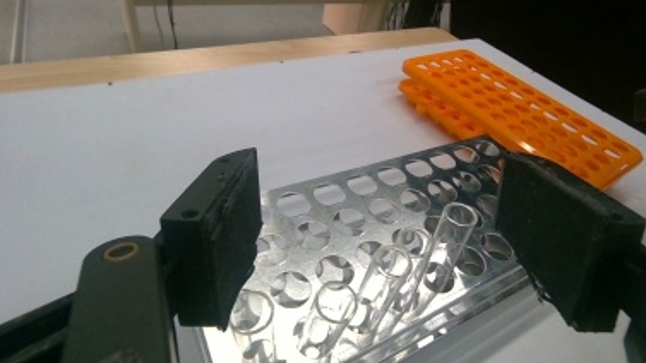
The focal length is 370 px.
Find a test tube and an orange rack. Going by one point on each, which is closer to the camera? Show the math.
Test tube: pixel (251, 315), depth ≈ 15.7 cm
Orange rack: pixel (460, 89), depth ≈ 40.8 cm
Comparison: 15.7 < 40.8
Closer to the camera: test tube
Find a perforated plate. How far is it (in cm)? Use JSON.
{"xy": [334, 216], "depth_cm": 20.5}
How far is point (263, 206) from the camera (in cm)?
20.3
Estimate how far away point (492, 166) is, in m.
0.267
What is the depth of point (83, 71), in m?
0.429
